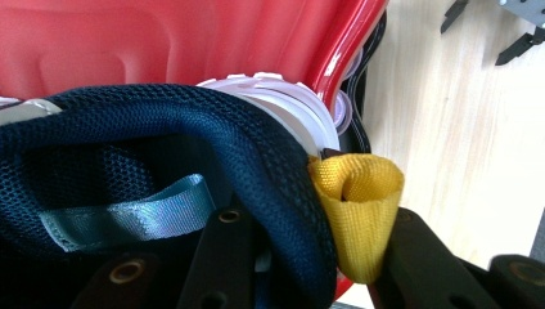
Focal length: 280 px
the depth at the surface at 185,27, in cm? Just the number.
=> 14.2
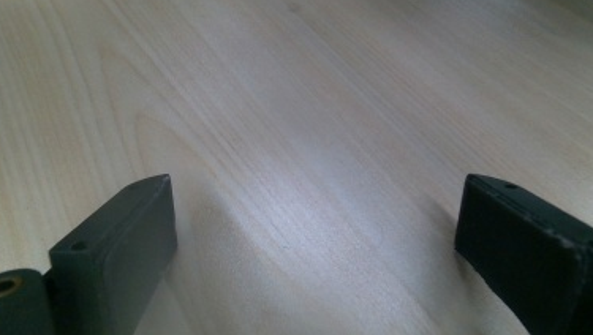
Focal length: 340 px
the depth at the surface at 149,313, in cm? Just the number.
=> 9.1
